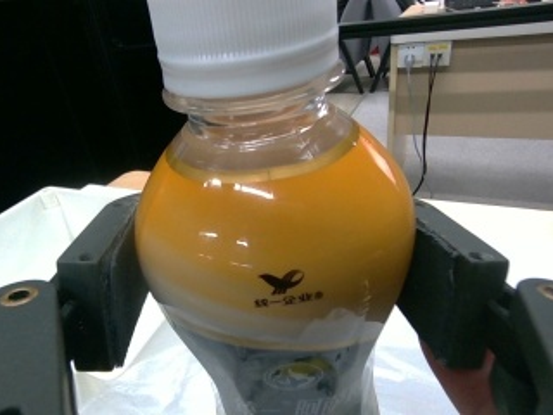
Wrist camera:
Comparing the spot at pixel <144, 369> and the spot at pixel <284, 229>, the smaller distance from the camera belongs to the spot at pixel <284, 229>.
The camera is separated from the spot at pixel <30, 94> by 45.4 inches.
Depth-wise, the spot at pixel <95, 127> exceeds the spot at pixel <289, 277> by 53.2 inches.
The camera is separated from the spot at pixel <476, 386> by 3.0 inches.
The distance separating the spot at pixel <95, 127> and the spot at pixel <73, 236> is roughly 43.0 inches.
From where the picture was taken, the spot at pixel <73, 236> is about 18.9 inches away.
